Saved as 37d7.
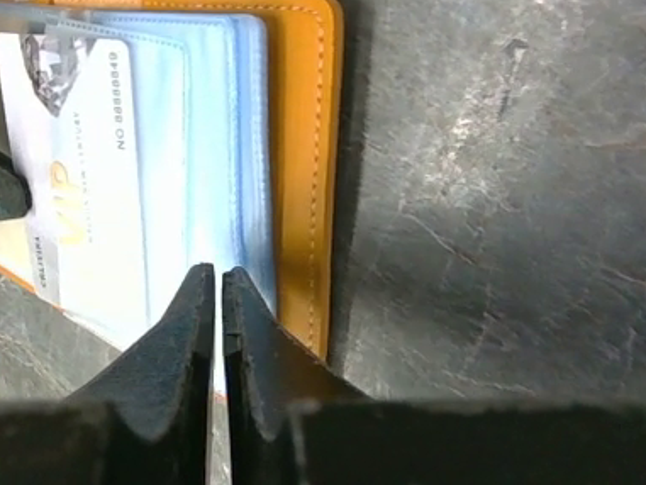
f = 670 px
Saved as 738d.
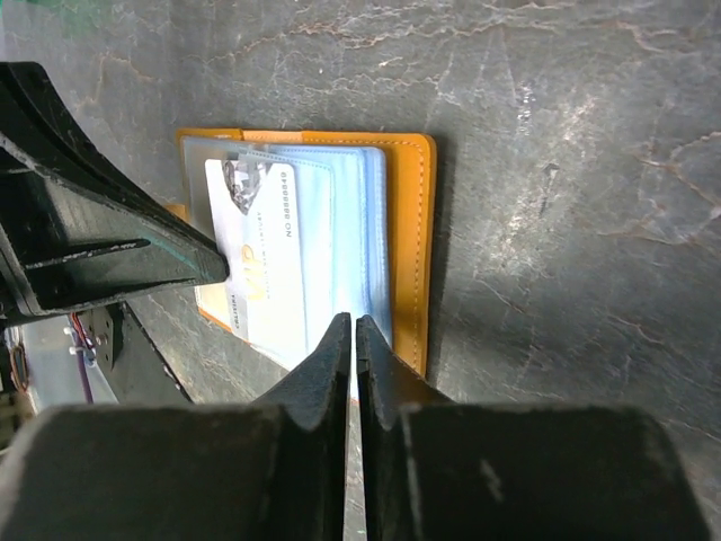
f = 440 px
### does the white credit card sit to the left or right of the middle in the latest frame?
left

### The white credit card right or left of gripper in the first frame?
left

